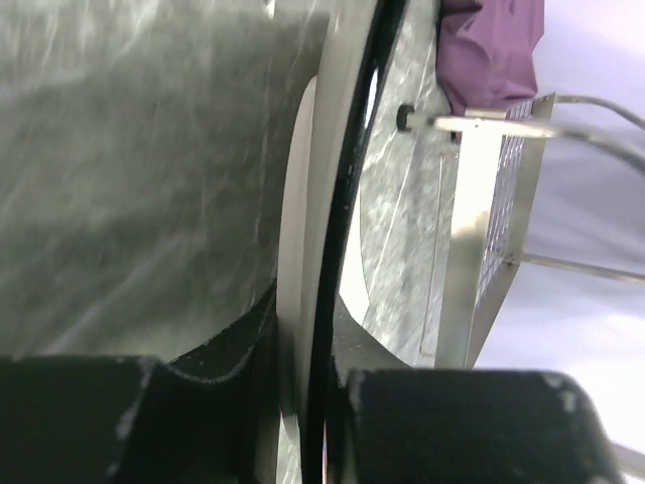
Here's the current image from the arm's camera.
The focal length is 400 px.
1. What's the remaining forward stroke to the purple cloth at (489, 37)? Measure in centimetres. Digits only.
29.4
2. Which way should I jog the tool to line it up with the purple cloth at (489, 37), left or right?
right
